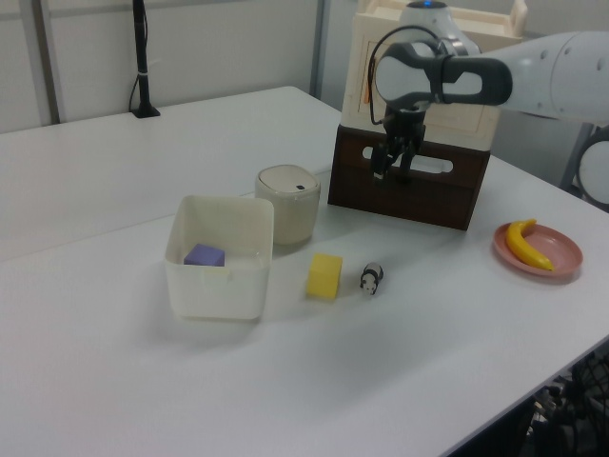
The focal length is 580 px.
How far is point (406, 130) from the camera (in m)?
1.075
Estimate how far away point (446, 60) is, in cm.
80.9
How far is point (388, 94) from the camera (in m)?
0.907
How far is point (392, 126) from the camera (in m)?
1.080
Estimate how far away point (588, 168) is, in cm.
62.4
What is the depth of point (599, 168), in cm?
60.9
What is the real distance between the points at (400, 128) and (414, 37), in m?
0.172
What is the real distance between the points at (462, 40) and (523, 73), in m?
0.220
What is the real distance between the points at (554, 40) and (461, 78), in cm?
12.1
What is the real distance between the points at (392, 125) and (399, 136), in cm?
3.0
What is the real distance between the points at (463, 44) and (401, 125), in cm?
19.6
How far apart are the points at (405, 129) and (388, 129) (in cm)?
3.4
